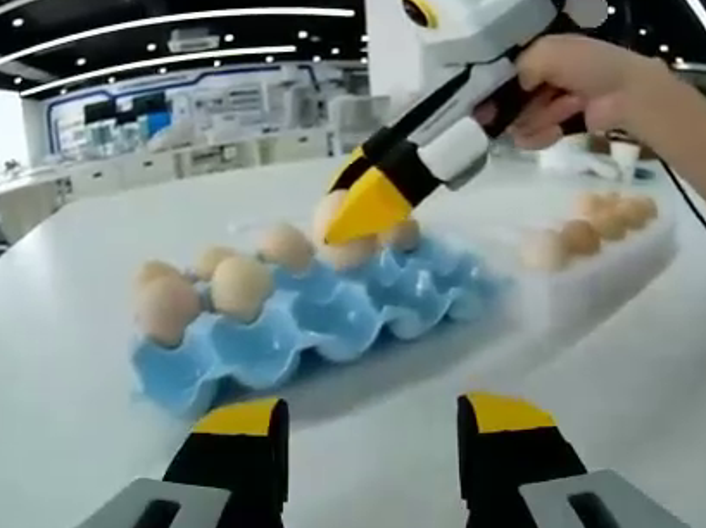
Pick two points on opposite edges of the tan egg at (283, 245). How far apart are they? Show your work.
Actual span ~ 4.0 cm
Opposite edges: (265, 236), (311, 259)
Apparent span = sqrt((311 - 265)**2 + (259 - 236)**2) = 51 px
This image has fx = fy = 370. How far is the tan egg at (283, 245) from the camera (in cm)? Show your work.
Distance = focal length * actual span / apparent span = 370 * 4.0 / 51 = 29.0 cm
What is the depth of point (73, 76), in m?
4.44
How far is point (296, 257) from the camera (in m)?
0.26
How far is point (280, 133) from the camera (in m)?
2.77
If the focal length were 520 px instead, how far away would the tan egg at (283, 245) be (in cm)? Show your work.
Distance = focal length * actual span / apparent span = 520 * 4.0 / 51 = 40.8 cm
